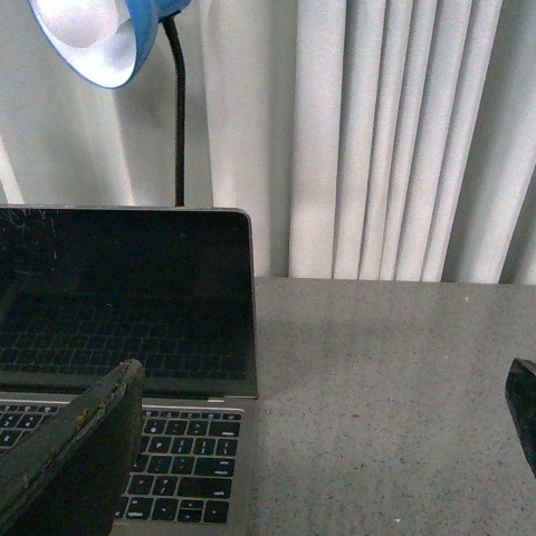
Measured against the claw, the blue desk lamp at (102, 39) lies left.
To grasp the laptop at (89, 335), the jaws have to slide left.
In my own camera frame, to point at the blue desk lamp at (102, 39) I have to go up.
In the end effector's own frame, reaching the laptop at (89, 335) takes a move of 171 mm to the left, 164 mm down and 223 mm forward.
